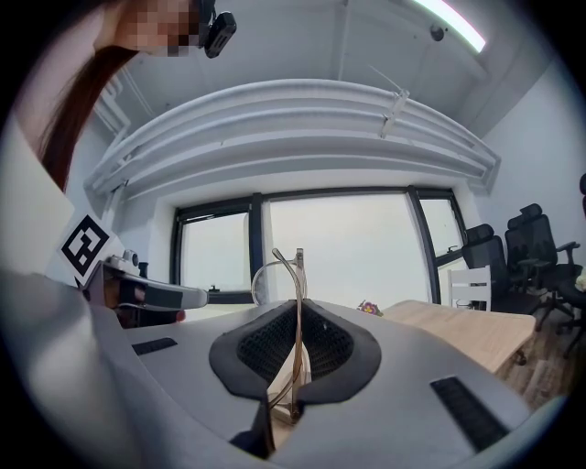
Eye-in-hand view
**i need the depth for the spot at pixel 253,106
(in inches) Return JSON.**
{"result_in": 25}

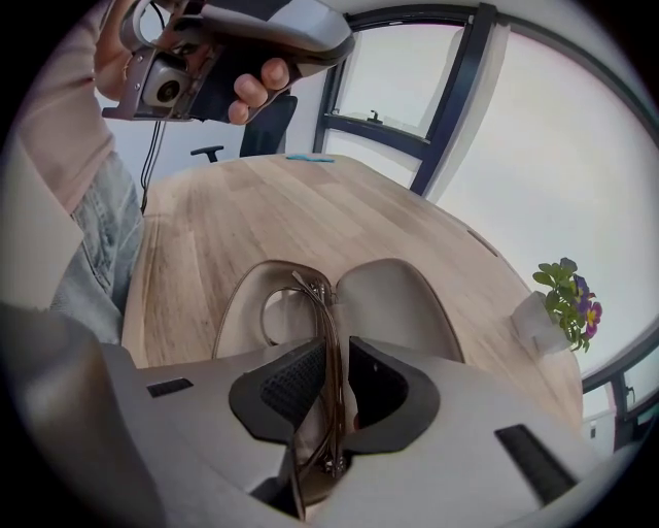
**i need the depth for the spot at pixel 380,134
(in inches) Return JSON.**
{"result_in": 29}

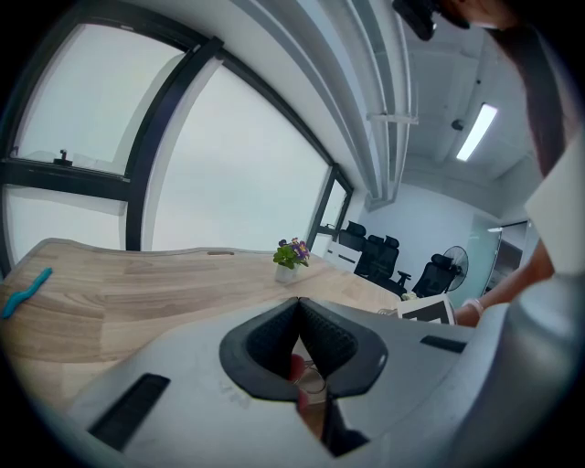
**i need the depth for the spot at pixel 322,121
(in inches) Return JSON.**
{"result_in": 37}

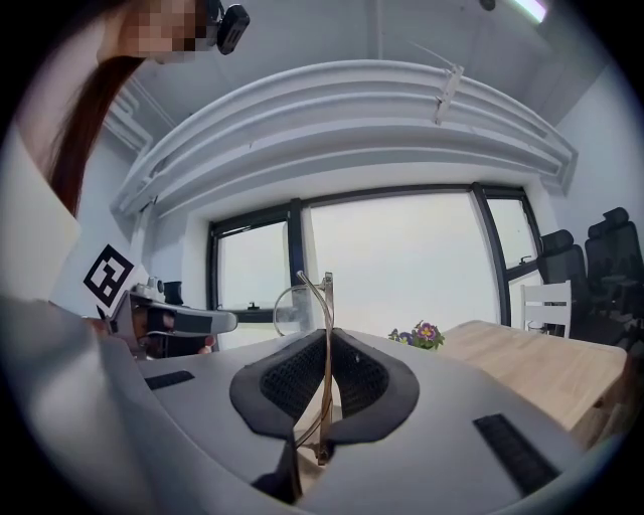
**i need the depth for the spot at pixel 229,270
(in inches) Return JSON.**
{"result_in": 49}

